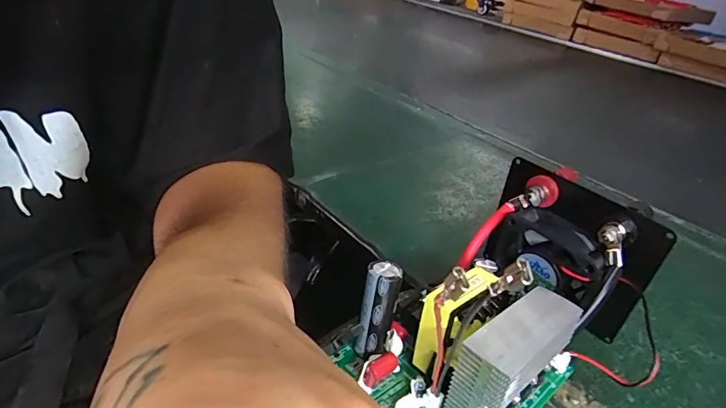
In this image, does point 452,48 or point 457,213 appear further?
point 452,48

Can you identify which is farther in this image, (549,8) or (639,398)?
(549,8)

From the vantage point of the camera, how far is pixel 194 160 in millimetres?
271

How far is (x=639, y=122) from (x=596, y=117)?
5.42 inches

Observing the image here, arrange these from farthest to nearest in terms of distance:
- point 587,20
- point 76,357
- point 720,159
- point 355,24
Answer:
point 355,24 > point 587,20 > point 720,159 > point 76,357

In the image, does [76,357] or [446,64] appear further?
[446,64]

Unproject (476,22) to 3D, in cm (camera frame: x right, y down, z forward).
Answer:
(41.4, -66.5, 156.8)

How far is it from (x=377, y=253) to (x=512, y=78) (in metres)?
1.318

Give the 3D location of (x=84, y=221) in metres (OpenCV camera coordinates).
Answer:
(-0.175, 0.011, 0.269)

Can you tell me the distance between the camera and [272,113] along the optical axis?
294mm

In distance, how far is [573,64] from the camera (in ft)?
4.121

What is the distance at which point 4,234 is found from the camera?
0.247 metres

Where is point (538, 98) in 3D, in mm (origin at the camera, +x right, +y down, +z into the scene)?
(567, -339, 1385)

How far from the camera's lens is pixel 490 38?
1.516 meters

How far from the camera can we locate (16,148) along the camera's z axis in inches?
8.15

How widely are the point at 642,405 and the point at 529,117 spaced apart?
4.373 ft

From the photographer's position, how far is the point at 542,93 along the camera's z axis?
54.02 inches

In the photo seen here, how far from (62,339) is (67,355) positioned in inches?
0.44

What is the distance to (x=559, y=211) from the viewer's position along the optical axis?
26.0 centimetres

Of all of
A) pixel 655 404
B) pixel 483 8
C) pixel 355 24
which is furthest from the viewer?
pixel 355 24

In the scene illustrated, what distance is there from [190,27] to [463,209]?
0.261 metres

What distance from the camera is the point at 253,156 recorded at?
291 millimetres

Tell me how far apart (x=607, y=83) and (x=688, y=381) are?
112.0 cm
